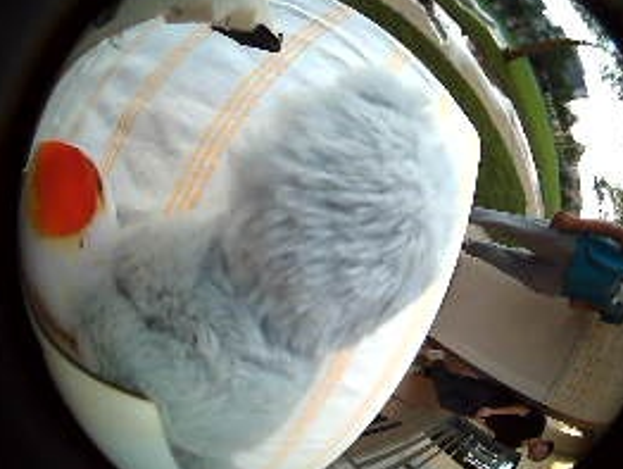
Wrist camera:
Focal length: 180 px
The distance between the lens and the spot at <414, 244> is 124 mm.
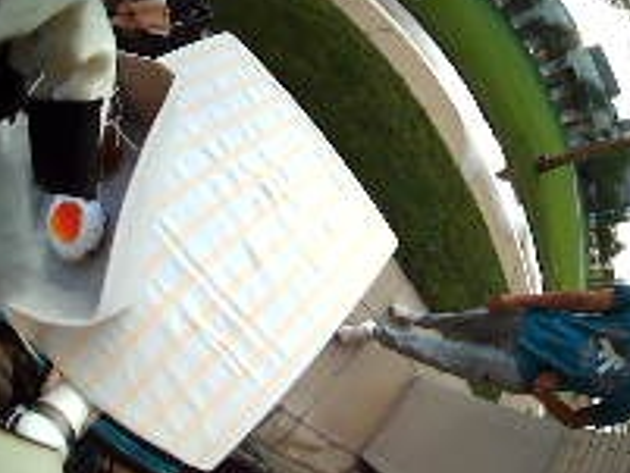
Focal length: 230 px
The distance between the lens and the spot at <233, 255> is 418 mm.
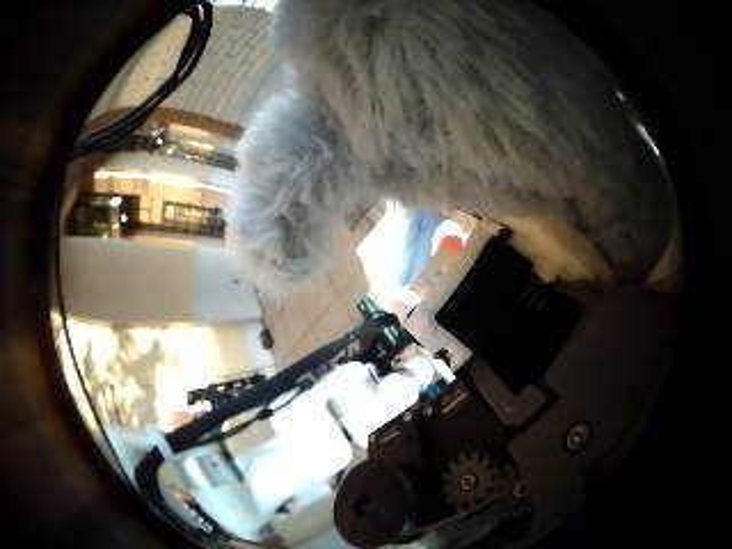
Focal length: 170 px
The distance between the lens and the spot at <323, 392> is 253 mm.
